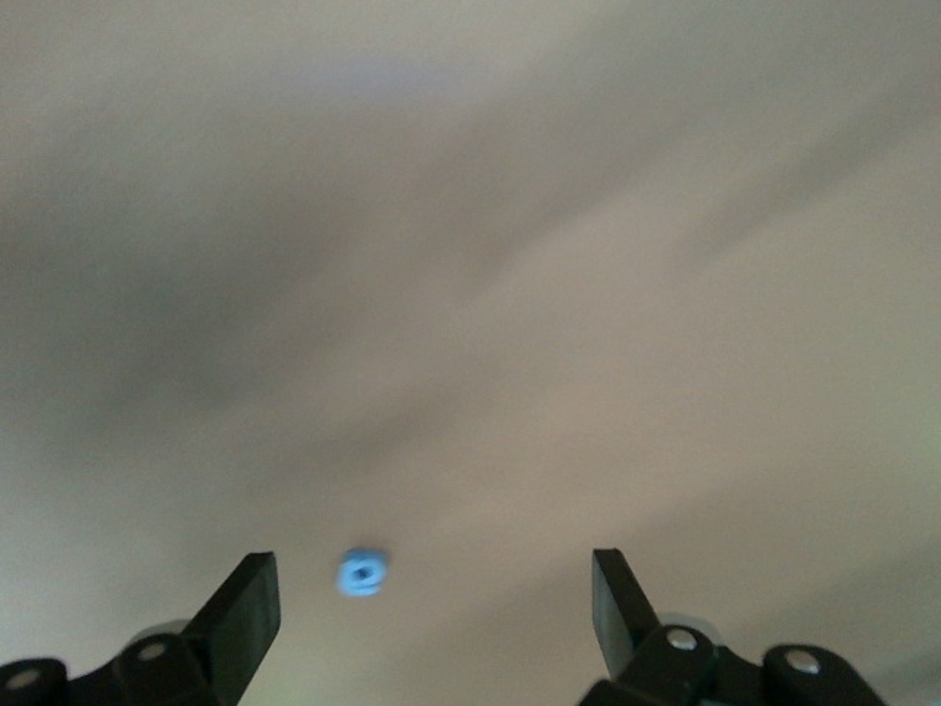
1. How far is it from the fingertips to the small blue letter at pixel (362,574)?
0.197 metres, roughly.
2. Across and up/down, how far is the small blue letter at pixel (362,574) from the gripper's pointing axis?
The gripper should go 0.054 metres to the left and 0.091 metres down.
